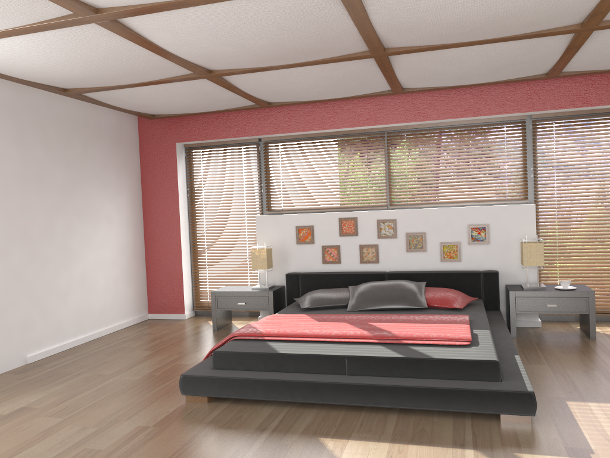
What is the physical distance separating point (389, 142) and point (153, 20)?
3250 mm

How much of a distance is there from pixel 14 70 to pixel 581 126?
16.7ft

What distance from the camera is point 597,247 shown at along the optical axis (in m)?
5.24

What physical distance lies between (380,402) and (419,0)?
90.0 inches

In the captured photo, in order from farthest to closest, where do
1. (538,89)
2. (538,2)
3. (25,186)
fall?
(538,89)
(25,186)
(538,2)

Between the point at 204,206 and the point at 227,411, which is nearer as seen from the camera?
the point at 227,411

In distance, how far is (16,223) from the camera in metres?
4.57

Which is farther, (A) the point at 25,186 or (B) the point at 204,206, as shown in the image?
(B) the point at 204,206

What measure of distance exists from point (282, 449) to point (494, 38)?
9.82 feet

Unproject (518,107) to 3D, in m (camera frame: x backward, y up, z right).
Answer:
(-5.21, 1.20, 2.10)

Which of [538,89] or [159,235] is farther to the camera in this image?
[159,235]

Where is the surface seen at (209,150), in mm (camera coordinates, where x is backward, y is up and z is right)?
(-6349, 941, -1149)

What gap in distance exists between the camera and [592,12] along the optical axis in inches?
127

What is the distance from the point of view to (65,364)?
15.0 ft

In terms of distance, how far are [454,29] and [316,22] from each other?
2.92ft

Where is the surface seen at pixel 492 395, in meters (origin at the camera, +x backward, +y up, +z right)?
(-2.96, -0.93, 1.05)

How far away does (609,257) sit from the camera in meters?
5.21

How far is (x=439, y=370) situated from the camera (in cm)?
317

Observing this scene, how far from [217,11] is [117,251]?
371 cm

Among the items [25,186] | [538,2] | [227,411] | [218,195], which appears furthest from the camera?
[218,195]

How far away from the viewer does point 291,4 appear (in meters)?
2.89

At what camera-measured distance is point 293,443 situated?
281cm

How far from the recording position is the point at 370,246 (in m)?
5.56
